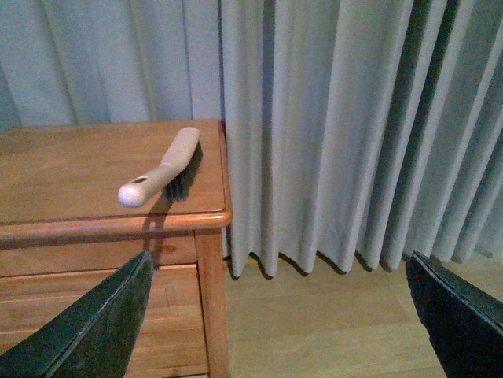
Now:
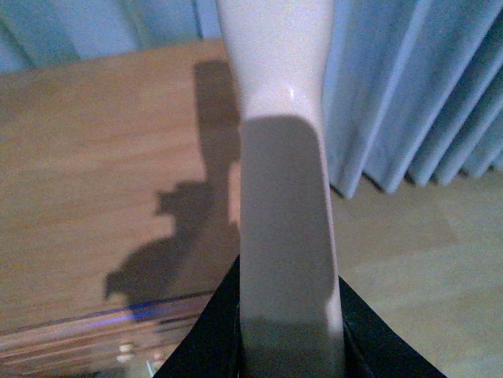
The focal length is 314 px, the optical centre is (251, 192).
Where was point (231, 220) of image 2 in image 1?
hidden
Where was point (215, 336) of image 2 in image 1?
on the gripper
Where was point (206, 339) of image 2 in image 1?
on the gripper
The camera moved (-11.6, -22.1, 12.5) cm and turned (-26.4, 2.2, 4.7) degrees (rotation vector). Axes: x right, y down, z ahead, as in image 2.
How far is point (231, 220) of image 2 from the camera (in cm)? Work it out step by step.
In image 1: hidden, so can't triangulate
Depth by eye ≈ 31.0 cm
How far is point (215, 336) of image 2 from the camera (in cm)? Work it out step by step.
In image 1: it moves with the camera, so can't triangulate
Depth by eye ≈ 6.7 cm
